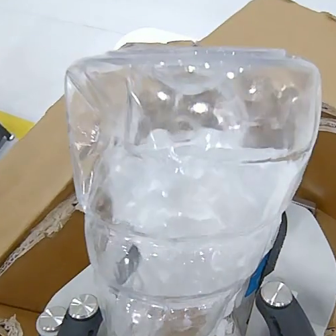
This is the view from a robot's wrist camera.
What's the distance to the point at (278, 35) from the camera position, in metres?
Approximately 0.327 metres.
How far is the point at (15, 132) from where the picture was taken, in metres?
Approximately 1.448 metres.
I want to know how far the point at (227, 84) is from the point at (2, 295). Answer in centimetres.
Approximately 28.4 centimetres.
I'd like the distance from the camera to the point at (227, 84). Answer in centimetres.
Approximately 8.3 centimetres.
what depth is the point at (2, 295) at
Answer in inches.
Approximately 10.9 inches.
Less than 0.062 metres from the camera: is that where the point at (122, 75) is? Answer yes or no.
No.
